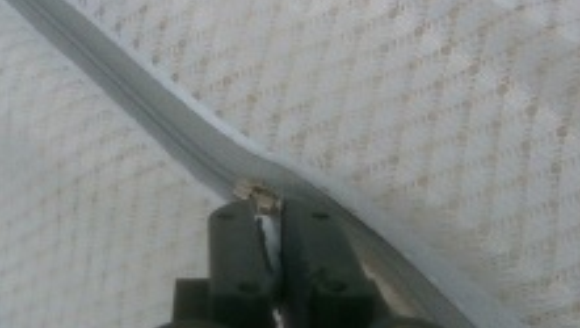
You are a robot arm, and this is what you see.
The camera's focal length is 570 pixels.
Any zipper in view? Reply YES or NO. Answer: YES
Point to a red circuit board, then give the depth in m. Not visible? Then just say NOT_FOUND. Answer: NOT_FOUND
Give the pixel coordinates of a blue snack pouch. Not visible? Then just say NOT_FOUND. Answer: NOT_FOUND
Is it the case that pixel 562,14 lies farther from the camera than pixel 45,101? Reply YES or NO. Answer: NO
